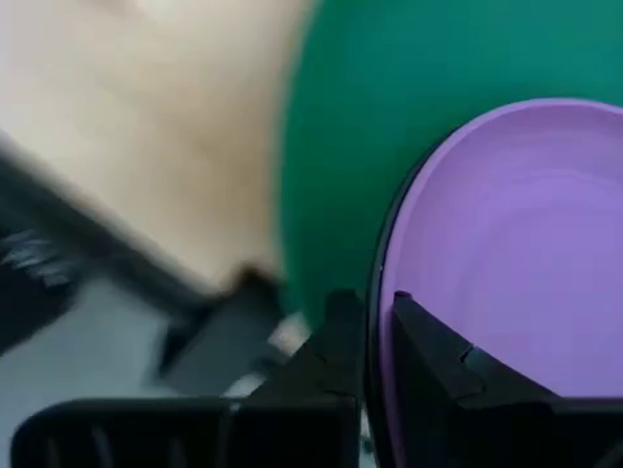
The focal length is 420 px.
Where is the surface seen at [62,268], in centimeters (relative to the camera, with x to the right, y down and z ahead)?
(-8.6, 1.2, 15.1)

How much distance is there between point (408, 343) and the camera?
0.080 metres

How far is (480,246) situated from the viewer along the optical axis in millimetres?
135

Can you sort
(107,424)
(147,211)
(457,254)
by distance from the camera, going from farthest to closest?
(147,211), (457,254), (107,424)

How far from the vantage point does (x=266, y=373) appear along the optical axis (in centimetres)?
17.0

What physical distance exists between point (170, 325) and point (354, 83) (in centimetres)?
11.3

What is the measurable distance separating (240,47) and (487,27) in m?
0.091

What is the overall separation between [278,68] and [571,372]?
0.471ft

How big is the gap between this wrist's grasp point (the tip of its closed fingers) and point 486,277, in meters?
0.047

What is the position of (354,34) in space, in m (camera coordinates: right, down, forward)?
(0.015, -0.068, 0.143)

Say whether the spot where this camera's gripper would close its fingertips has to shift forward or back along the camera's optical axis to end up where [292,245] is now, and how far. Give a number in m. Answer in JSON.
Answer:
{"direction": "forward", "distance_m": 0.040}

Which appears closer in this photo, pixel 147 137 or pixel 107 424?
pixel 107 424

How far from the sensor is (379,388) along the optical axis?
0.286 feet

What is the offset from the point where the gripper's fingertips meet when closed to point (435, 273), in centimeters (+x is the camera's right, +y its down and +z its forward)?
(2.0, -0.7, 1.8)

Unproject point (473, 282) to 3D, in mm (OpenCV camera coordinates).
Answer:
(52, 16, 132)

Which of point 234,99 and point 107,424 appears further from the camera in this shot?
point 234,99

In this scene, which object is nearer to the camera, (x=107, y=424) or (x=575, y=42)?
(x=107, y=424)

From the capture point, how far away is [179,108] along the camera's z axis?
0.472ft

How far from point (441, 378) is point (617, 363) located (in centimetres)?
11.8

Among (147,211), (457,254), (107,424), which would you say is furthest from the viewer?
(147,211)

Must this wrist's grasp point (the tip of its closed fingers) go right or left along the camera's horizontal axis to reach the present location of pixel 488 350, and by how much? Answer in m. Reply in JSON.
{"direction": "right", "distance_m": 0.038}

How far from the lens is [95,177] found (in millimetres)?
145

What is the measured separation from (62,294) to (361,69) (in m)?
0.131

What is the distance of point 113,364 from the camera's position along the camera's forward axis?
0.163 meters

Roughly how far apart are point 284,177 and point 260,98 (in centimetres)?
2.9

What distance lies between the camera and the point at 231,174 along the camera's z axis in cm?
15.4

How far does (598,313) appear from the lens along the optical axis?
14.3 centimetres
